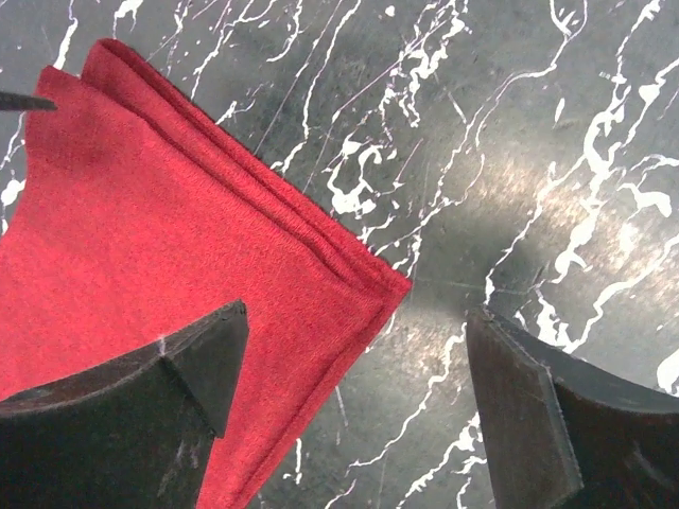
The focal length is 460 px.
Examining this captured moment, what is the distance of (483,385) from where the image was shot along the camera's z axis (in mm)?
123

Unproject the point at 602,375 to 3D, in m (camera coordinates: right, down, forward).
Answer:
(0.050, 0.023, 0.082)

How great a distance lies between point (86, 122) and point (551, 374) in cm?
31.4

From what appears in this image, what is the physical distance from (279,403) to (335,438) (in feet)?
0.127

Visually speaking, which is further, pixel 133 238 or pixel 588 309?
pixel 133 238

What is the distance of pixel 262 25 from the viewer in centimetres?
26.8

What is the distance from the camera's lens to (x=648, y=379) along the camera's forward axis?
0.678 ft

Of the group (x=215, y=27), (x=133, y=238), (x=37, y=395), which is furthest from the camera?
(x=133, y=238)

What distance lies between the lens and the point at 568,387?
7.4 centimetres

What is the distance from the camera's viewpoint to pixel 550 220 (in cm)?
21.9

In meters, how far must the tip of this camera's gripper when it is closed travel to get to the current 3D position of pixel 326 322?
0.106

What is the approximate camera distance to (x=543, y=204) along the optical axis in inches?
8.65

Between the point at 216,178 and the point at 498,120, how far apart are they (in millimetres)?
160

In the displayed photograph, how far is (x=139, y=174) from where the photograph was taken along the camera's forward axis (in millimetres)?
293

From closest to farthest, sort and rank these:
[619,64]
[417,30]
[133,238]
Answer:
[619,64] < [417,30] < [133,238]

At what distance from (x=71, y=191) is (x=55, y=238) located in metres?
0.036

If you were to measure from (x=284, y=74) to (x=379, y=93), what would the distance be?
0.058 meters

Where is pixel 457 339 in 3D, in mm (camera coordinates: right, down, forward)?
(63, 45, 239)

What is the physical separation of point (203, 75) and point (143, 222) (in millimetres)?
96

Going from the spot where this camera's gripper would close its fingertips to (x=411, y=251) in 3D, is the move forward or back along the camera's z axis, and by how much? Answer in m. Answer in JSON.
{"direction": "forward", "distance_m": 0.096}

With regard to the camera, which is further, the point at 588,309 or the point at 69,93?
the point at 69,93

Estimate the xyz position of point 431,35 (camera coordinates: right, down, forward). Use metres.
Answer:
(0.048, -0.113, 0.235)

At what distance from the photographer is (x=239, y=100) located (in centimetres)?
27.6

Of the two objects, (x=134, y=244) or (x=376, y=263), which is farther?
(x=134, y=244)

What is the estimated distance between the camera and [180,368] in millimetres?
102

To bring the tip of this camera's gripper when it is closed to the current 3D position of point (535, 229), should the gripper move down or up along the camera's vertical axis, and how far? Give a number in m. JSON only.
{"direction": "up", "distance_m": 0.032}

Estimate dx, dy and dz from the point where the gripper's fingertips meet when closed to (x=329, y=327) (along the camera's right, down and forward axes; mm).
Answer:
(-10, 21, 104)
